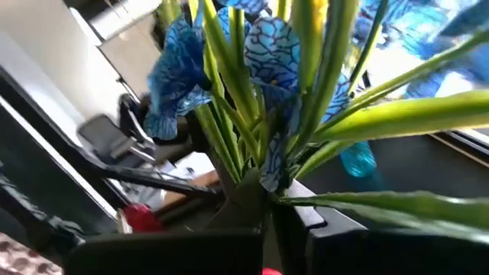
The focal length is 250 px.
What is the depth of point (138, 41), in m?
2.807
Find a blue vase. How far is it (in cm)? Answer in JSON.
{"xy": [357, 155], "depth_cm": 48.3}
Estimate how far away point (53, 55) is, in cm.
289.2
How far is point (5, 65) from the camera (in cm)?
258.4
